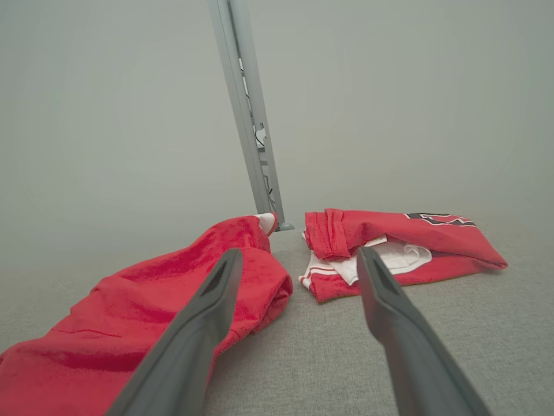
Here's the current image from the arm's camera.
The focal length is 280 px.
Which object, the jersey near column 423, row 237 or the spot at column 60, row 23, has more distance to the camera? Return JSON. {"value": "spot at column 60, row 23"}
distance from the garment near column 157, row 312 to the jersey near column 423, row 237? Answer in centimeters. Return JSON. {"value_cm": 26.2}
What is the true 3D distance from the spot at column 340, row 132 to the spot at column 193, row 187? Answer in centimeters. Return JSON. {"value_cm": 38.5}
